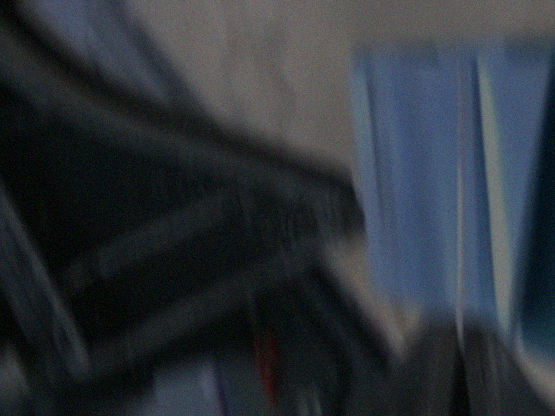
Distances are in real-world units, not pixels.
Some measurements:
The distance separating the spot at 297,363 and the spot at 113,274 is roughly 21.9 centimeters.
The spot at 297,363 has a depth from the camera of 43.0 centimeters.
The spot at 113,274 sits 22.7 centimeters from the camera.
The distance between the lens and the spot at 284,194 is 23.1 centimeters.
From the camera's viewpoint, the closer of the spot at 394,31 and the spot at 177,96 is the spot at 394,31.
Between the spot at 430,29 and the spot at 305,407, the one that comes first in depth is the spot at 430,29.
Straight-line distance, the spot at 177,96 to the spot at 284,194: 33.4 centimeters.
